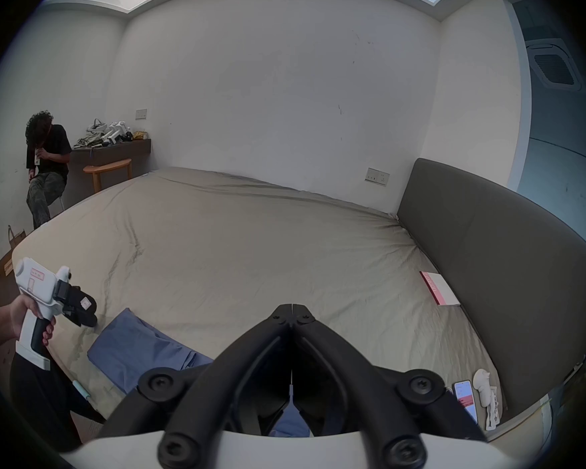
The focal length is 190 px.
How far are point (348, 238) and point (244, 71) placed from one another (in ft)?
4.417

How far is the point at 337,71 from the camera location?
950 mm

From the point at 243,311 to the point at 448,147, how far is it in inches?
53.21

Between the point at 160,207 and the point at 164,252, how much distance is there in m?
0.377

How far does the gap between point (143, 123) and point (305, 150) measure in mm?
1594

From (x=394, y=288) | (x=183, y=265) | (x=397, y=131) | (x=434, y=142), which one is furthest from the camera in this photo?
(x=397, y=131)

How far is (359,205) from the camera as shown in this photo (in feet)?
4.494

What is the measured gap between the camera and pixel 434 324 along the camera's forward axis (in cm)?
47.6

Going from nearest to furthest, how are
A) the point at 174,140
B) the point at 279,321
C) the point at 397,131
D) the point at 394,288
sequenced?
1. the point at 279,321
2. the point at 394,288
3. the point at 397,131
4. the point at 174,140

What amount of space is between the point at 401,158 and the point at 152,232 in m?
1.567

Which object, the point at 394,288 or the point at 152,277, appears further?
the point at 394,288

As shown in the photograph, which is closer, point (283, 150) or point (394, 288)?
point (394, 288)

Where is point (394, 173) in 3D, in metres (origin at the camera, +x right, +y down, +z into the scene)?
(0.765, -0.449, 1.241)

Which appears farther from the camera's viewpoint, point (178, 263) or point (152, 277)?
point (178, 263)

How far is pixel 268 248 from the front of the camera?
27.49 inches

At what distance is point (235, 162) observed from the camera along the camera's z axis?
53.13 inches

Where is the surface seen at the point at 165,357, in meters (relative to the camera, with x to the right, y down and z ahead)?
(-0.261, 0.255, 0.278)

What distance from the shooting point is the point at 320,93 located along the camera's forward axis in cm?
104.6

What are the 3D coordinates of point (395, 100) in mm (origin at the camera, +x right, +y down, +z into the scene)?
(730, -937, 984)

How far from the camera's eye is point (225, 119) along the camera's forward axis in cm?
119.3

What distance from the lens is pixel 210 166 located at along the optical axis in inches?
54.39

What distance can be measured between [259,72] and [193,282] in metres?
1.386

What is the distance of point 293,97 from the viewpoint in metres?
1.080
